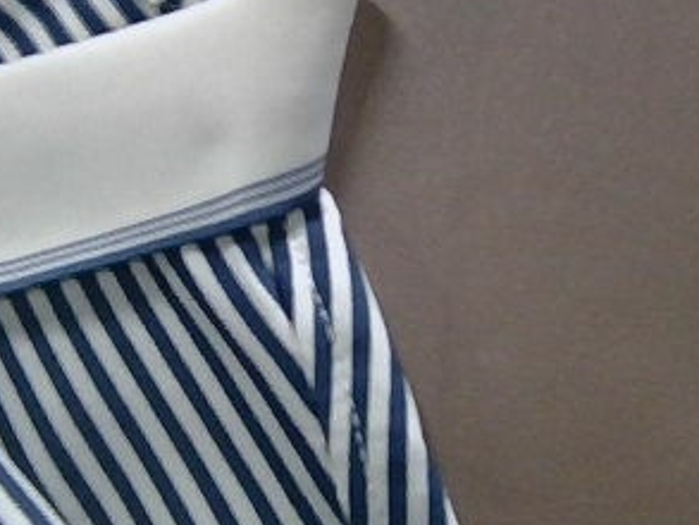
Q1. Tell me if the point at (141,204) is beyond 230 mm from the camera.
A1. no

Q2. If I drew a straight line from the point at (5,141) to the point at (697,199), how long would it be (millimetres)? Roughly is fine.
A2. approx. 115 mm

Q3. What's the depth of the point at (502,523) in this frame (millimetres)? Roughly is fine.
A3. approx. 170 mm

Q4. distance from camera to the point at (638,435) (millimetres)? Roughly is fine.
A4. approx. 170 mm

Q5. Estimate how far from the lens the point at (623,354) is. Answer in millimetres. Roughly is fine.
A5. approx. 173 mm

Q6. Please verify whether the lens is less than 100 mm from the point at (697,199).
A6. no

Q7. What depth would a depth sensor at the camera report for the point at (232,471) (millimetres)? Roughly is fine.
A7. approx. 176 mm

